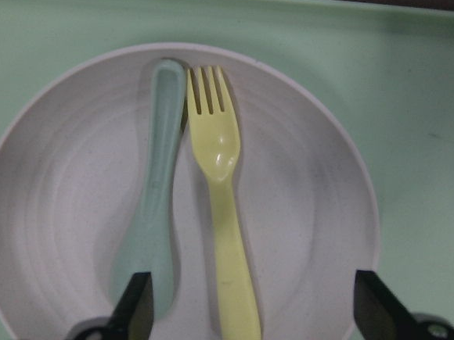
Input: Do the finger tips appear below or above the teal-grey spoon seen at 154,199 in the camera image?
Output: below
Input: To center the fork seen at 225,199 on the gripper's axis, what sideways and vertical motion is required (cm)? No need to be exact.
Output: left by 1, then up by 3
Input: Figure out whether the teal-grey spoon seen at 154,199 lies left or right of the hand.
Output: left
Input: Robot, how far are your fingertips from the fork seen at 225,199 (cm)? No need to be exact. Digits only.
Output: 5
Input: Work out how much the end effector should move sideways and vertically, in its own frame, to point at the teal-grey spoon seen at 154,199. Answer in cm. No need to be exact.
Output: left by 5, then up by 3
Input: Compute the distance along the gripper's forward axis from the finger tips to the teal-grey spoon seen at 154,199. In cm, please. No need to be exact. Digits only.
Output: 4
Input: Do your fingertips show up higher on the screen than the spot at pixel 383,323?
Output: yes
